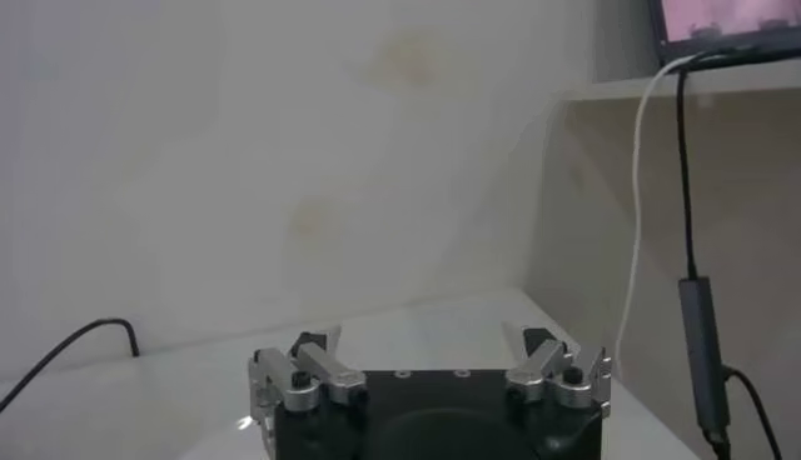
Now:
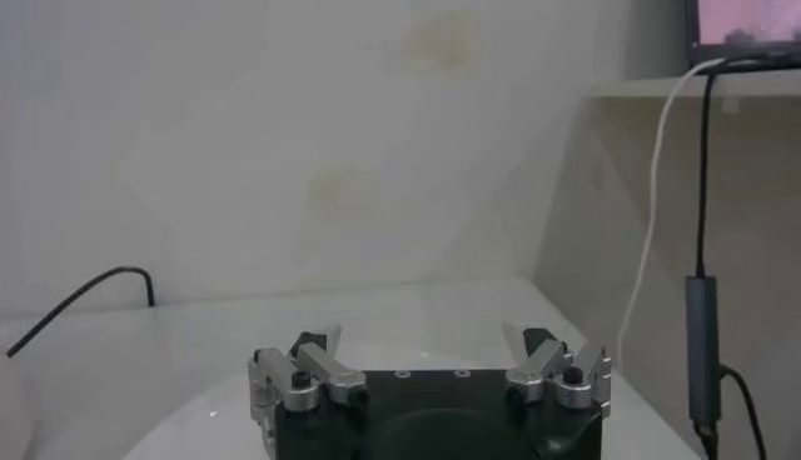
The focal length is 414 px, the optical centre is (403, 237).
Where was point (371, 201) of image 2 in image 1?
[353, 226]
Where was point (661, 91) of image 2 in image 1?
[634, 92]
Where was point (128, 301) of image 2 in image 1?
[110, 354]
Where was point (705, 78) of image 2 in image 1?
[676, 76]
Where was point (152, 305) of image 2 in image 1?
[135, 356]
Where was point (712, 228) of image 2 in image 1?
[700, 222]
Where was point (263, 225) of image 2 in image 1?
[245, 260]
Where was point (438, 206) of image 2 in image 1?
[423, 225]
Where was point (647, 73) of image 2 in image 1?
[619, 74]
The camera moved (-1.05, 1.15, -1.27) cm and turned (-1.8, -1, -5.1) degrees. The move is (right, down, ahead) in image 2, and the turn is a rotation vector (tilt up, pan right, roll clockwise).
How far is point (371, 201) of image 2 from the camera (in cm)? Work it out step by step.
Match in image 1: (353, 226)
Lens distortion: small
With the camera's turn undone = (353, 226) rotated by (1.8, 1, 5.1) degrees = (362, 209)
Shift in x = 362 − 371 = -9 px, too small to triangulate
Depth ≈ 55.8 cm
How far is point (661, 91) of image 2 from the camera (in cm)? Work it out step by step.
Match in image 1: (634, 92)
Lens distortion: small
With the camera's turn undone = (634, 92) rotated by (1.8, 1, 5.1) degrees = (659, 98)
Shift in y = 98 − 91 = 7 px, too small to triangulate
Depth ≈ 41.4 cm
